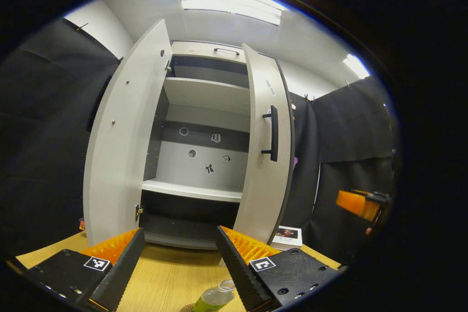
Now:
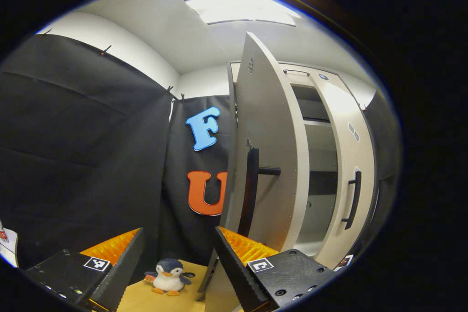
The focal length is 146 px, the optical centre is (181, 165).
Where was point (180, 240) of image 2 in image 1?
hidden
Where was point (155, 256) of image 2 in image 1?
hidden
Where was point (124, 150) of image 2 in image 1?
[69, 107]
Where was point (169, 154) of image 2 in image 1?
hidden
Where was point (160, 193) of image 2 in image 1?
hidden
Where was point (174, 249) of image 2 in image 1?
hidden
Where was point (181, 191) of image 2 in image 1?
hidden
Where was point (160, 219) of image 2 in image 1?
hidden
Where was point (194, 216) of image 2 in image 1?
hidden
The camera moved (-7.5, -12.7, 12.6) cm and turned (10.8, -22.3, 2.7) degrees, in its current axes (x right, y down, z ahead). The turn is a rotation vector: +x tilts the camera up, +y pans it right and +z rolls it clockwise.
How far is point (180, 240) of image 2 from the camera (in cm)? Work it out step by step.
In image 1: hidden, so can't triangulate
Depth by eye ≈ 84.5 cm
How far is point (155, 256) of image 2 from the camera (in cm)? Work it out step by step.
In image 1: hidden, so can't triangulate
Depth by eye ≈ 80.1 cm
